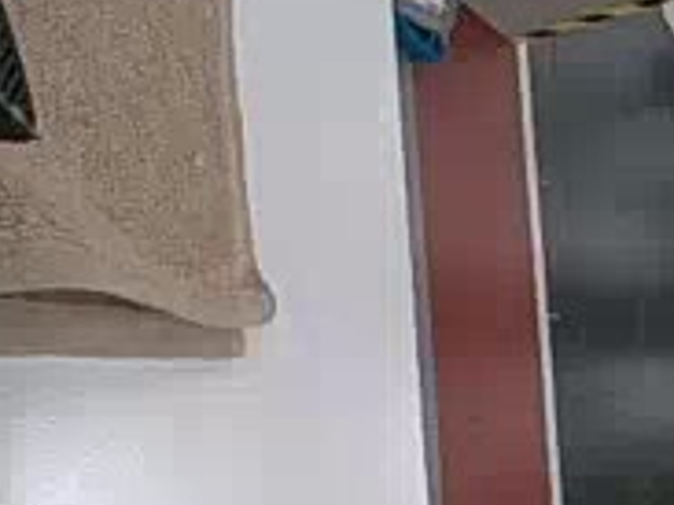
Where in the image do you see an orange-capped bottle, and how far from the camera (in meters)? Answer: orange-capped bottle not found
Checking: how far is the spot at <609, 355> from my camera right now? Answer: 3.64 metres
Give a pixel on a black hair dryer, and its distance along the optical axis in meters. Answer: not in view
Tell me the distance from the camera to the towel at pixel <108, 108>. Answer: 0.27 metres
